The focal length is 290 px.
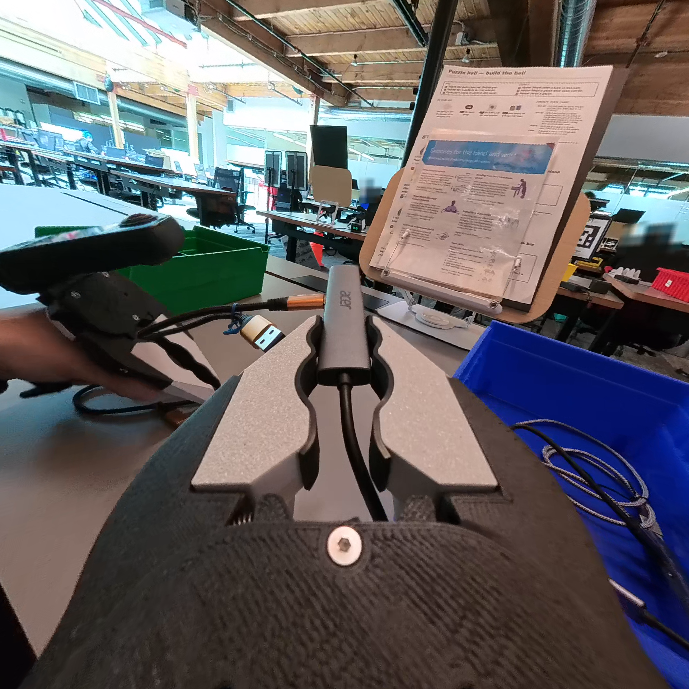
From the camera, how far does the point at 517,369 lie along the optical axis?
389 millimetres

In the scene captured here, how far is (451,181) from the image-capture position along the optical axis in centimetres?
53.1

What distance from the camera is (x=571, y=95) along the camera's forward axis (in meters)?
0.49

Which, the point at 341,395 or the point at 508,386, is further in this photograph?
the point at 508,386

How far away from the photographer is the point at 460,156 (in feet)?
1.74

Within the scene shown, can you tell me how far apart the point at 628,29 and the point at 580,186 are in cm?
548.1

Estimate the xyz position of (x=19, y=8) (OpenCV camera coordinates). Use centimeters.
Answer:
(-422.5, -436.5, 375.4)

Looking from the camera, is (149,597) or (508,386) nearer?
(149,597)

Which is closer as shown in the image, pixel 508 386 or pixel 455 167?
pixel 508 386

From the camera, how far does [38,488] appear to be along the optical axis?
203mm

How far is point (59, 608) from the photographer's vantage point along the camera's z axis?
153mm

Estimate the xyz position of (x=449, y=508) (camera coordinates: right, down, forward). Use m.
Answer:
(0.022, 0.035, 0.061)

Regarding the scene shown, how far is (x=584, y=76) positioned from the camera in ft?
1.63

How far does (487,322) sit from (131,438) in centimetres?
239.6

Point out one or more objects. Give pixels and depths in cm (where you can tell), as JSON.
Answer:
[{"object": "document stand", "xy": [477, 209], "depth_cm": 50.8}, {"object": "blue bin", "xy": [559, 373], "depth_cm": 36.4}, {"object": "green bin", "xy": [209, 268], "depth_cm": 46.8}, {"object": "coiled braided cable", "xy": [596, 481]}, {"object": "grey hub", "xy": [345, 294], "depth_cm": 15.1}]

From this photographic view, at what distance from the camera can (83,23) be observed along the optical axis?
4193 millimetres

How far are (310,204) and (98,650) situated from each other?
501.4 cm

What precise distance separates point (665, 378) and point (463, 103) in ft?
1.86
